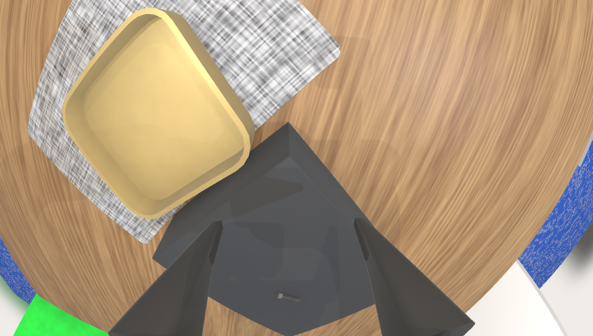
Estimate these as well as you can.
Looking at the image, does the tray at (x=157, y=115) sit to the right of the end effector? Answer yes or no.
no
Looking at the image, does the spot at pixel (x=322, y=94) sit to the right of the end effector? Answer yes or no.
yes
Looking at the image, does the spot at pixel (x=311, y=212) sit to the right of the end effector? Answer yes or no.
yes
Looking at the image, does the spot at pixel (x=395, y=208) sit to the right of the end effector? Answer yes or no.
yes
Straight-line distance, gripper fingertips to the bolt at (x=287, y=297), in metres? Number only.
0.112
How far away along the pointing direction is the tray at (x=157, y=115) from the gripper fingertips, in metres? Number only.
0.086
